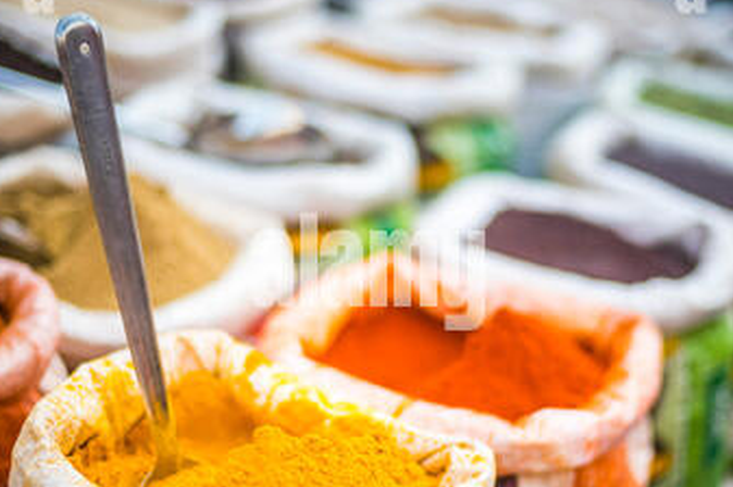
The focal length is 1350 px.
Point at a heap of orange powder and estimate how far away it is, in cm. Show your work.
Position in the image: (468, 359)
Endpoints: (316, 355), (605, 375)
Apparent size = √((605 − 316)² + (375 − 355)²) = 290 px
Physical size ≈ 26.9 cm
Distance = focal length × physical size / apparent size = 1350 × 26.9 / 290 = 125.2 cm
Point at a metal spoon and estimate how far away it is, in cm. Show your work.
Position in the image: (114, 218)
Endpoints: (75, 14), (166, 475)
Apparent size = √((166 − 75)² + (475 − 14)²) = 470 px
Physical size ≈ 31.4 cm
Distance = focal length × physical size / apparent size = 1350 × 31.4 / 470 = 90.2 cm
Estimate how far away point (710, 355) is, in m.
1.574
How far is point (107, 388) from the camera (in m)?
1.019
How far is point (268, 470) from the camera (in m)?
0.960
